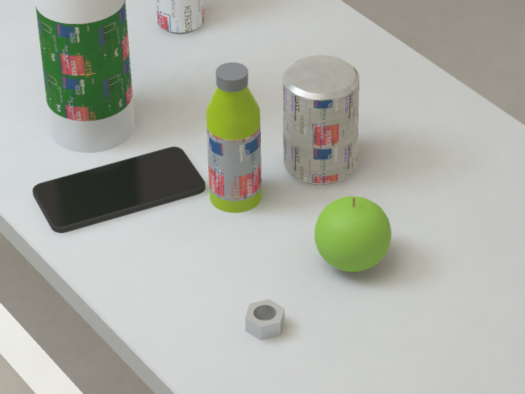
Straight-line distance, the nut at pixel 265,313 to the can at pixel 320,119: 0.21 meters.
Point 237,64 lies at a distance from the bottle at pixel 234,142 of about 0.07 meters.
The real-world distance between the phone at pixel 117,189 and point 319,56 is approximately 0.24 meters.
The bottle at pixel 234,142 has a depth from the camera of 1.56 meters.
The can at pixel 320,119 sits 1.59 meters from the camera.
A string stretched from point 139,40 to point 330,128 would measure 0.34 meters.
In this image, the depth of the nut at pixel 265,313 is roughly 1.49 meters.
From where the picture was taken, the phone at pixel 117,189 is about 1.63 meters away.
